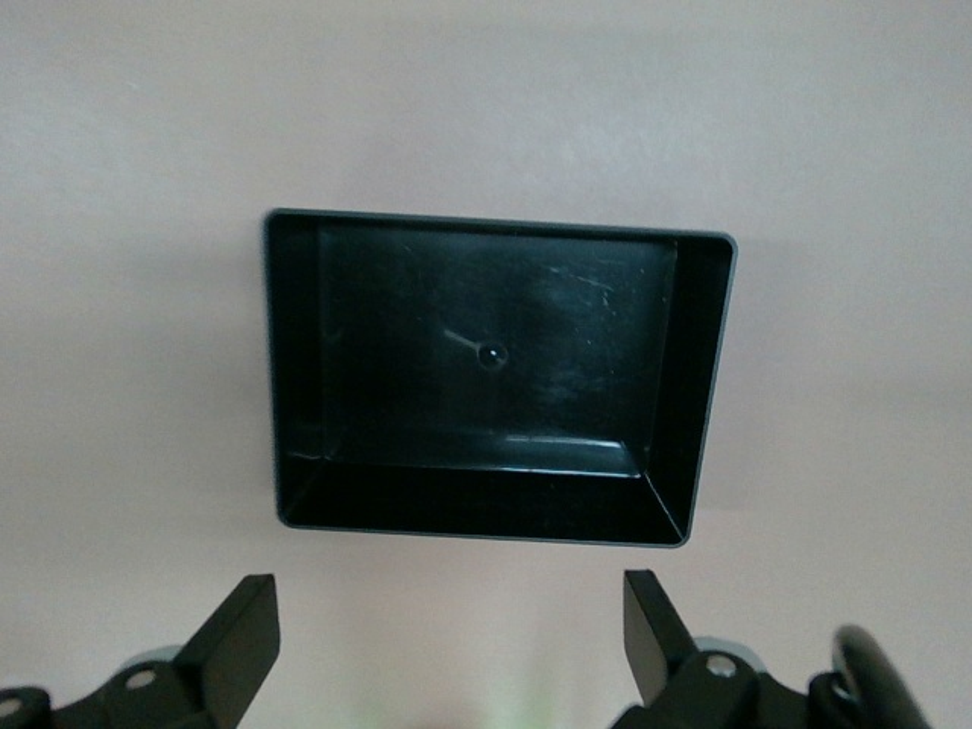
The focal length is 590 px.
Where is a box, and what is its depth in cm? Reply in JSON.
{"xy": [488, 378], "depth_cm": 52.8}
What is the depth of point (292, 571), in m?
0.587
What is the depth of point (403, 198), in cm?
48.8
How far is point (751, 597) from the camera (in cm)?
58.3
